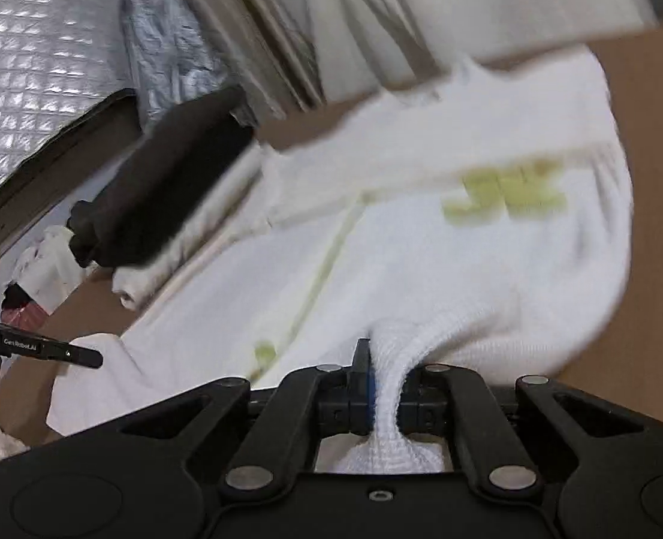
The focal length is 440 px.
Checking: how far is point <649, 337> from my camera right now (m)?

0.180

Work out which of point <275, 54> and point <581, 297> is closer to the camera.

point <581, 297>

What's the depth to point <228, 323> (m)?

0.410

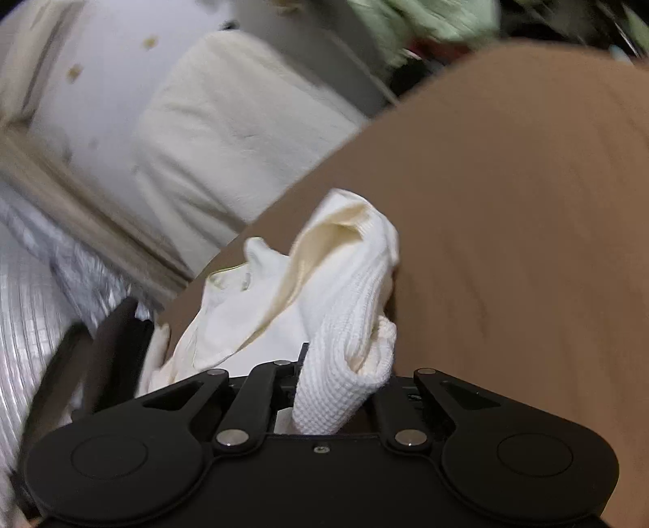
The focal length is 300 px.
Checking: how far is point <189, 225> from my camera right now (m)?

1.054

Work out which of point <301, 83> and point <448, 307> is closer to the camera.

point <448, 307>

What's the depth to point <129, 265> (m)?

1.275

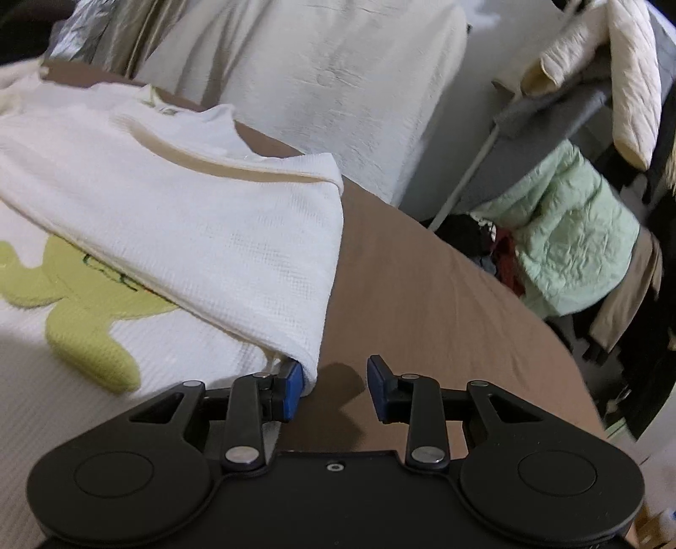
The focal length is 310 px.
Checking: how far is point <115, 392> from my camera right now (m)?

0.088

Work out which of point <227, 396> and point <115, 175> is closer to the camera.

point <227, 396>

What's the depth to point <433, 80> (m)?

0.570

